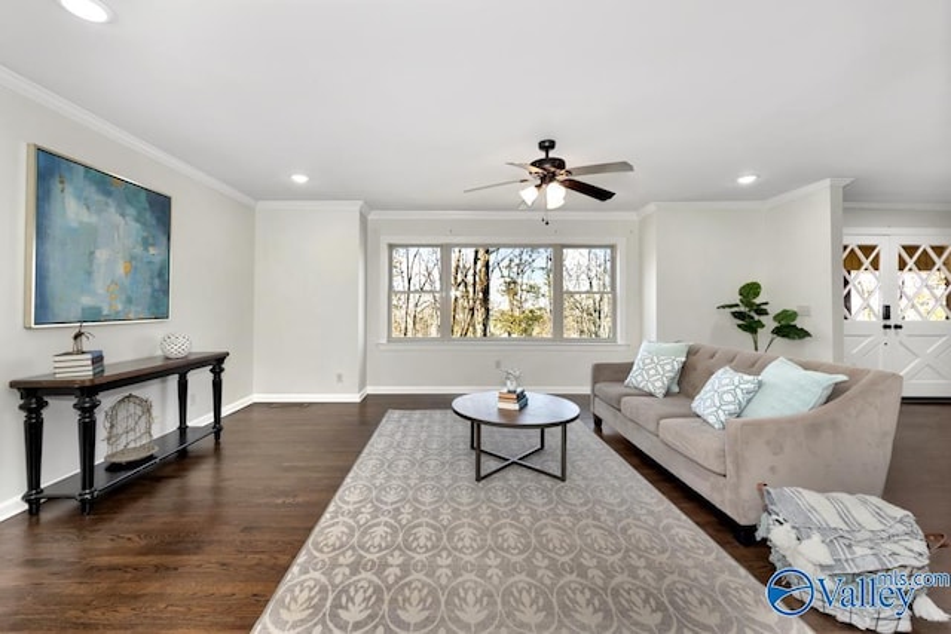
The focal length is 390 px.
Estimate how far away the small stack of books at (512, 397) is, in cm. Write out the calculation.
Opposite edges: (497, 399), (528, 399)
Real span: about 22.8 cm
Span in the image = 528 - 497 = 31 px
Distance = focal length * real span / span in the image = 390 * 22.8 / 31 = 286.8 cm
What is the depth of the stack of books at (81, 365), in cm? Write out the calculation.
Opposite edges: (53, 364), (104, 363)
Real span: about 29.6 cm
Span in the image = sqrt((104 - 53)^2 + (364 - 363)^2) = 51 px
Distance = focal length * real span / span in the image = 390 * 29.6 / 51 = 226.4 cm
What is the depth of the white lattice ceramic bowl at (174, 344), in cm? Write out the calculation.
Opposite edges: (159, 345), (191, 345)
Real span: about 25.6 cm
Span in the image = 191 - 159 = 32 px
Distance = focal length * real span / span in the image = 390 * 25.6 / 32 = 312.0 cm
